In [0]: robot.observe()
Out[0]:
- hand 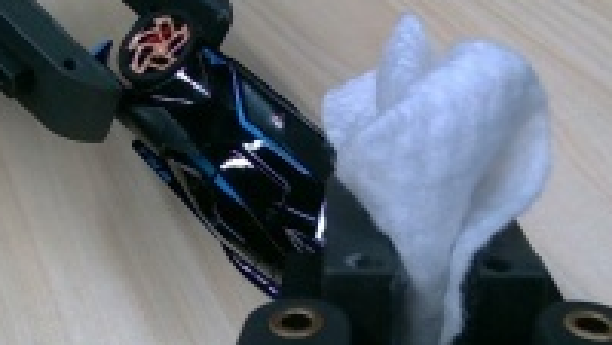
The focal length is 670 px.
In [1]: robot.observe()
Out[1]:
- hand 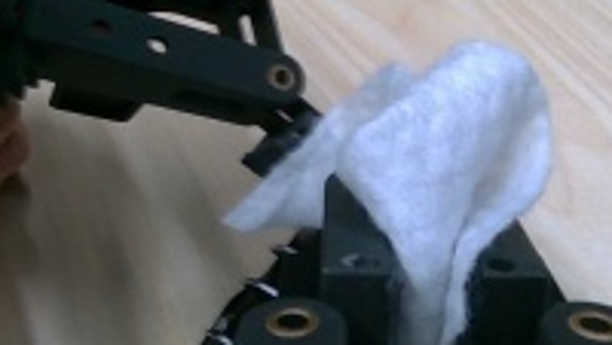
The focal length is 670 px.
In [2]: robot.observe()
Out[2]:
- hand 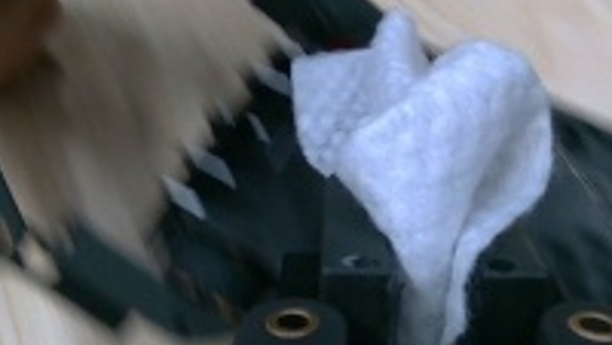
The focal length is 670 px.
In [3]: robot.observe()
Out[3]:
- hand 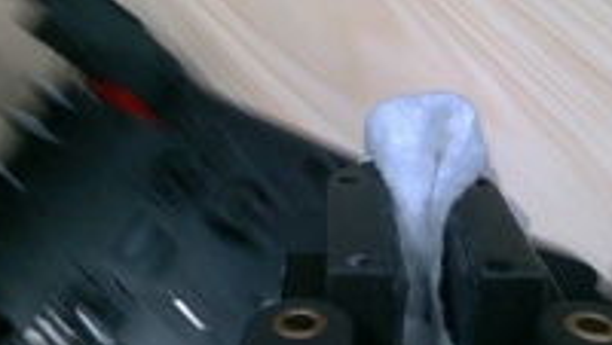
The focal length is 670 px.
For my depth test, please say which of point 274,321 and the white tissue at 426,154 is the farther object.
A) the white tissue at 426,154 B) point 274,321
A
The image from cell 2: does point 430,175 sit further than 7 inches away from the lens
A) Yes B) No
B
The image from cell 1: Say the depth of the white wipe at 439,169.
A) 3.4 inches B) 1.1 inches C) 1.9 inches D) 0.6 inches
A
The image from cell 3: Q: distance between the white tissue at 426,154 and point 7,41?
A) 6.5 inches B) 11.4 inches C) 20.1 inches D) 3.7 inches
A
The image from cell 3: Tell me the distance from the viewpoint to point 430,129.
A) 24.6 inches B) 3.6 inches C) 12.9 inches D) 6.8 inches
B
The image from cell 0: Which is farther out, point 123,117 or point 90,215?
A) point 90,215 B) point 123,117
A
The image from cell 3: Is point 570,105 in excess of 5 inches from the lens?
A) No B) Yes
B
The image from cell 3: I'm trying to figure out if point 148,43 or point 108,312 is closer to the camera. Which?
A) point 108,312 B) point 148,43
A
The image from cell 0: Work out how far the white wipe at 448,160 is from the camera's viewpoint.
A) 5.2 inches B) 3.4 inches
B
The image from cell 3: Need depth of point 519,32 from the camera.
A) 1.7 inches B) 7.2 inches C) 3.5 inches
B
